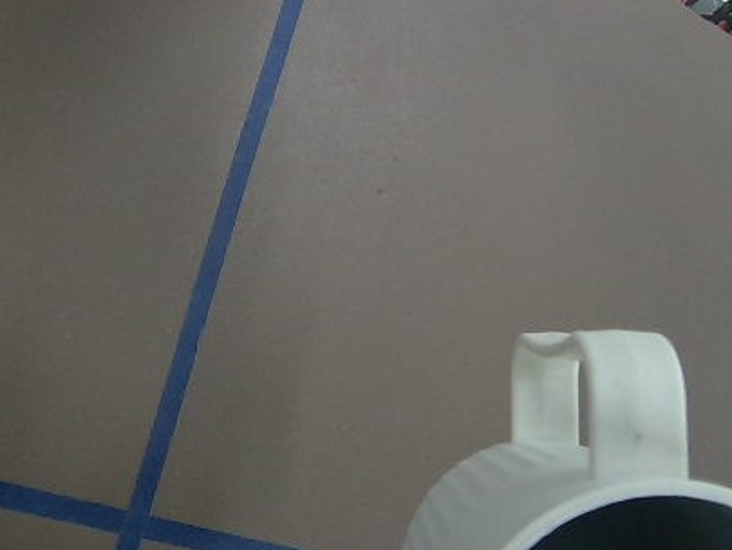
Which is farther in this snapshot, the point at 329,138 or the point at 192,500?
the point at 329,138

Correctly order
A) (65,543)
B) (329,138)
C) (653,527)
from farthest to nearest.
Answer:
1. (329,138)
2. (65,543)
3. (653,527)

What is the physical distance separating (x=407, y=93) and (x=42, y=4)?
18.6 centimetres

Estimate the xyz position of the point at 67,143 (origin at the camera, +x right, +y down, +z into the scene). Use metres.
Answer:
(-0.131, -0.058, 0.369)

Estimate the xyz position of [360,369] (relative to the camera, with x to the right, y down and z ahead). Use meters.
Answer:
(-0.003, 0.047, 0.422)

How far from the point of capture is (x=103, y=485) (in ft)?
1.180

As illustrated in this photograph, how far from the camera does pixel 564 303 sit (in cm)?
48.7

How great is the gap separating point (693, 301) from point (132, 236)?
35.2cm

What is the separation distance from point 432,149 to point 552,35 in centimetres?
12.0

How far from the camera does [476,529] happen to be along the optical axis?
16.5 centimetres

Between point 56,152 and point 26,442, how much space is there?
123mm

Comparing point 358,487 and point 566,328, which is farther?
point 566,328

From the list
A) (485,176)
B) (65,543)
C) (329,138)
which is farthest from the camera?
(485,176)

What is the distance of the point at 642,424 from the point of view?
15.4cm

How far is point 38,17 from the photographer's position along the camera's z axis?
37.0 centimetres

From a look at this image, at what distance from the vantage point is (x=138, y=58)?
0.388 metres

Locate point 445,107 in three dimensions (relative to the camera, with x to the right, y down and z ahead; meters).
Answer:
(0.044, -0.093, 0.464)

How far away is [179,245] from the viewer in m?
0.386

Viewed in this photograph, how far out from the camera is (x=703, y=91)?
0.564 m

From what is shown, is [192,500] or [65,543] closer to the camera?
[65,543]

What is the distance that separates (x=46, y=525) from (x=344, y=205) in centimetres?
19.9

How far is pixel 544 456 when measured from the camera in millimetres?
183

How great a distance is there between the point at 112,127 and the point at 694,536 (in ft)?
0.976
